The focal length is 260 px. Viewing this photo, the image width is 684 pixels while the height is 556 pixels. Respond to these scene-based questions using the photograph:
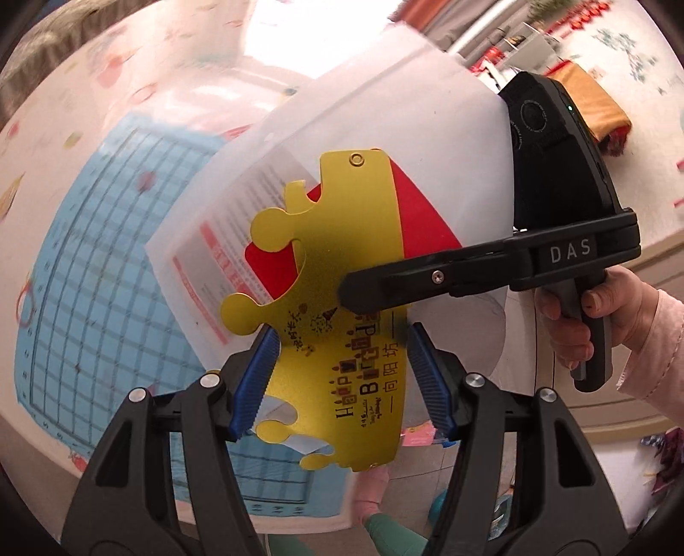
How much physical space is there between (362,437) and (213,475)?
0.116 m

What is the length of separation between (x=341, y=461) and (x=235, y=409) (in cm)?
11.1

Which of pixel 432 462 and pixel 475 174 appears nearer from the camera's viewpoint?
pixel 475 174

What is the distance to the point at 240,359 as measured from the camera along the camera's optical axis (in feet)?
0.283

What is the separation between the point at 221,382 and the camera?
0.069 meters

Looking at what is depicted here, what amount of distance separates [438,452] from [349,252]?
886mm

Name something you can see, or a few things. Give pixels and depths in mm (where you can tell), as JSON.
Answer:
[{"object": "red sheet", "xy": [423, 227]}, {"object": "blue grid mat", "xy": [98, 265]}, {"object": "large white sheet", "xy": [397, 107]}, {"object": "bench", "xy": [56, 141]}, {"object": "printed leaflet", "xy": [222, 240]}, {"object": "gold paper crown", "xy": [355, 228], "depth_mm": 115}]

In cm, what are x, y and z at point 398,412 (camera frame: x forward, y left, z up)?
(13.0, -2.9, -7.9)

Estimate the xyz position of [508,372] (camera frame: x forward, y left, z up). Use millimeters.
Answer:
(968, -733, -466)

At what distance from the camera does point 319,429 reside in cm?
13.0

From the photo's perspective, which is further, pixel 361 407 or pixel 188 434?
pixel 361 407

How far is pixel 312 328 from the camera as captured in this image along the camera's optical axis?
0.122 meters

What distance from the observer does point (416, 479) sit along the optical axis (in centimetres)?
61.1

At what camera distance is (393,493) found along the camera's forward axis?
0.561 meters

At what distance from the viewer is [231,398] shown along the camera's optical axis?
67mm

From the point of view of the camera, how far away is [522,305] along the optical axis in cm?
117.6

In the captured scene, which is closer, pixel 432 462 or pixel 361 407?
pixel 361 407

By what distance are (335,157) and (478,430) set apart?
0.118m
